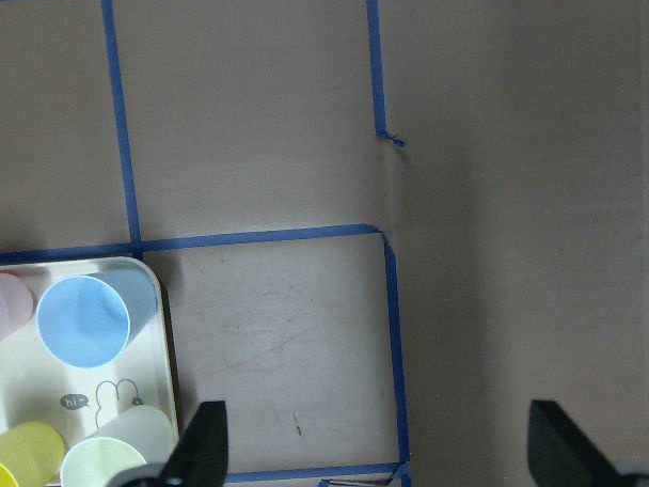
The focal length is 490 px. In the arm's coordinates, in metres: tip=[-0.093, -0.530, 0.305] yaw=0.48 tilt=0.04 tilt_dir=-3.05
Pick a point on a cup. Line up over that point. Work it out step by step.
Cup: at (89, 315)
Spot straight below the gripper: (369, 263)
Error right in the picture ≈ -0.246 m
Error up in the picture ≈ -0.037 m
Picture right, in the arm's axes = (cos(yaw), sin(yaw)) = (cos(0.48), sin(0.48)) = (0.887, 0.462)
Picture up, in the arm's axes = (-sin(yaw), cos(yaw)) = (-0.462, 0.887)
Move = error right * picture right + error up * picture up = -0.246 * (0.887, 0.462) + (-0.037) * (-0.462, 0.887) = (-0.201, -0.146) m
New position = tip + move = (-0.093, -0.530) + (-0.201, -0.146) = (-0.294, -0.676) m
Length of the move = sqrt((-0.201)^2 + (-0.146)^2) = 0.248 m
Lined up before the move (within 0.02 m)? 0.248 >= 0.02, so no
